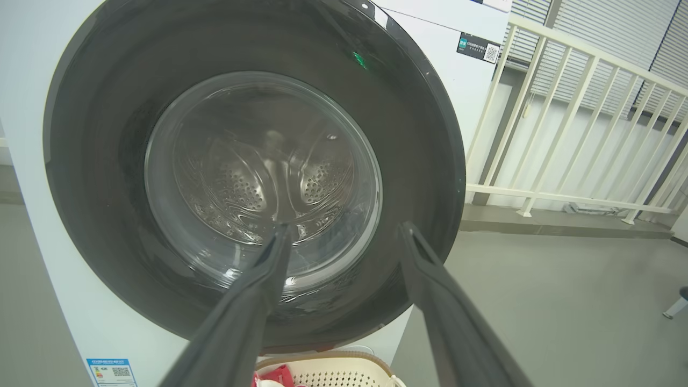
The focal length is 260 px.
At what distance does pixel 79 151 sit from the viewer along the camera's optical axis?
27.2 centimetres

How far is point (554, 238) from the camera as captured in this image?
1.648 m

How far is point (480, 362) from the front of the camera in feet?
0.177

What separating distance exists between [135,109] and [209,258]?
9.19 inches

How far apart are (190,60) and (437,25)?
30.5 centimetres

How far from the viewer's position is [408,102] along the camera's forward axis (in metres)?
0.304

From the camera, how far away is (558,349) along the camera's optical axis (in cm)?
82.2

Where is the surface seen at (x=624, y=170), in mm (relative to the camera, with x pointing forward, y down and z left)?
(1663, -253, -1847)

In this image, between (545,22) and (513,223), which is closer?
(545,22)

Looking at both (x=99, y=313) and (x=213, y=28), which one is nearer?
(x=213, y=28)

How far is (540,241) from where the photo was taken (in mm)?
1586

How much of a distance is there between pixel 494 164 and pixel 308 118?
1.531 metres

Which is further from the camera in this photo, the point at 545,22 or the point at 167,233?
the point at 545,22

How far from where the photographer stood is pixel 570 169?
63.65 inches

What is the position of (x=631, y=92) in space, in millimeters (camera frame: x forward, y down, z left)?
(1402, -667, -1626)

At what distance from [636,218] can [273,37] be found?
276.4cm

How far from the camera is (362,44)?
0.900 feet
